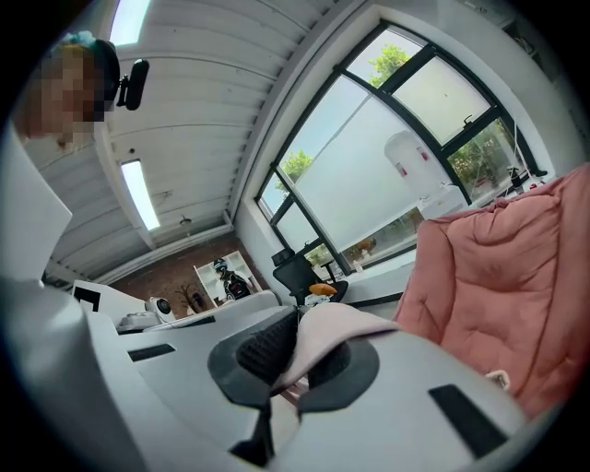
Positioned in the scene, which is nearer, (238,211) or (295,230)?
(295,230)

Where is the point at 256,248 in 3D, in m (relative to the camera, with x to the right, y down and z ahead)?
(-0.922, 0.227, 3.058)

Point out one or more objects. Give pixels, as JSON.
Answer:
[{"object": "backpack strap", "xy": [331, 335]}]

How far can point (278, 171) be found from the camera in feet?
7.29

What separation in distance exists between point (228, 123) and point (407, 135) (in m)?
2.00

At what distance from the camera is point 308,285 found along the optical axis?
178.1 cm

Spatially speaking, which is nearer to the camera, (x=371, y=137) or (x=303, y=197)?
(x=371, y=137)

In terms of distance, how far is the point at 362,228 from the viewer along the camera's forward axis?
5.742ft

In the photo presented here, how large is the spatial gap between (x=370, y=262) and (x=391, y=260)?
1.056 ft

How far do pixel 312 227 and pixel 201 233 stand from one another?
2463mm

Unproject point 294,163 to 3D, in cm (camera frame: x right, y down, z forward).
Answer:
(-5.3, -118.7, 206.6)

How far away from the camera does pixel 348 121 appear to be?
1.34m

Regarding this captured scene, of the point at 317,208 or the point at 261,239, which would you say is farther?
the point at 261,239

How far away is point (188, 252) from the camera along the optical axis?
2726 mm

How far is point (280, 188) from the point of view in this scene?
244.5cm

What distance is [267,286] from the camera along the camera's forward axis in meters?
3.35

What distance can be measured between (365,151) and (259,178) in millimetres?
1862

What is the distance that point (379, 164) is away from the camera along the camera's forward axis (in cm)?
133.4
